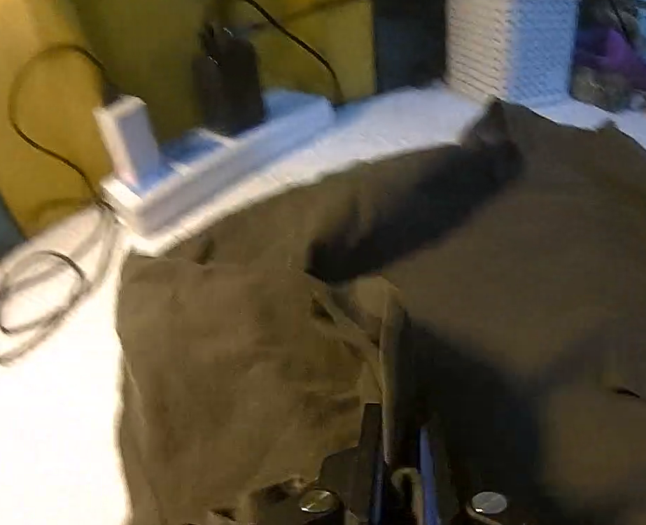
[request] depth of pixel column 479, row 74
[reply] approx. 0.347 meters
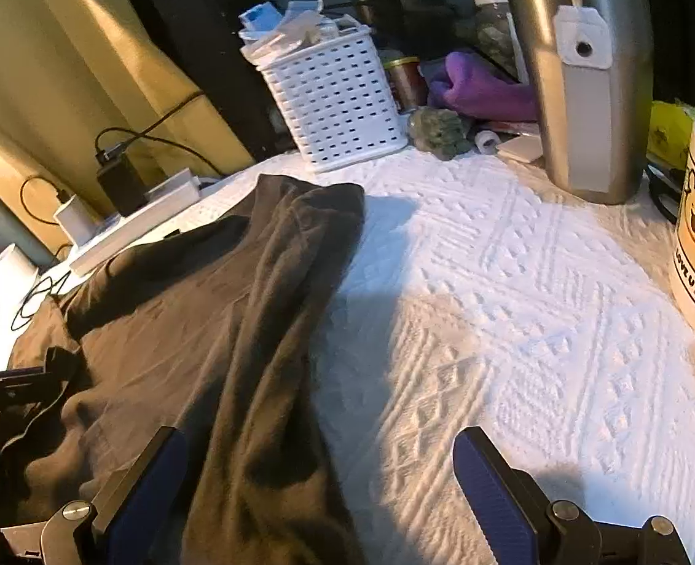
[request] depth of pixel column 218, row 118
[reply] approx. 0.371 meters
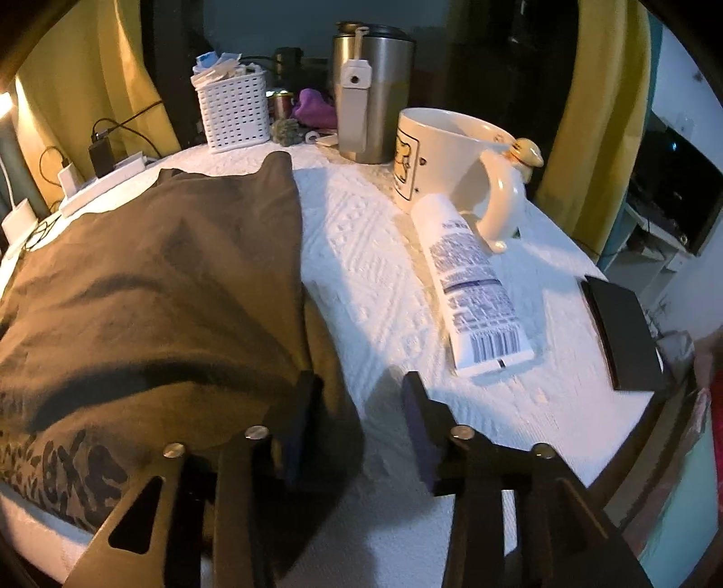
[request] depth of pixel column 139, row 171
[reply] approx. 0.320 meters
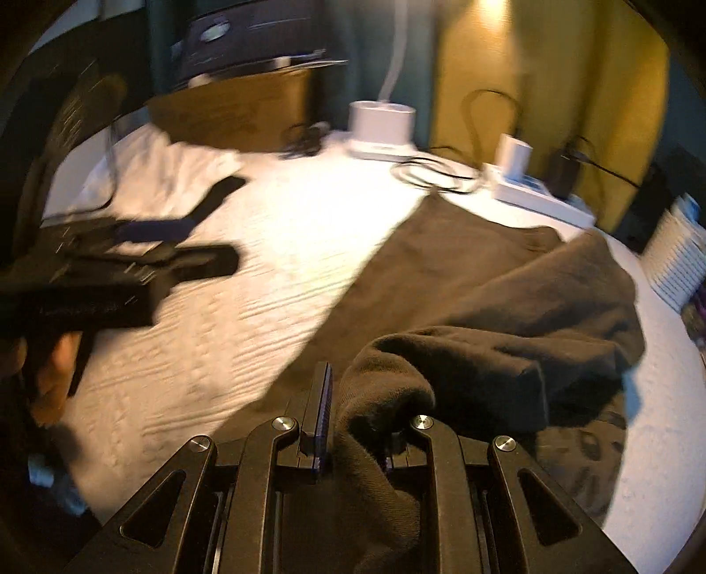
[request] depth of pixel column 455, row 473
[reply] approx. 0.054 meters
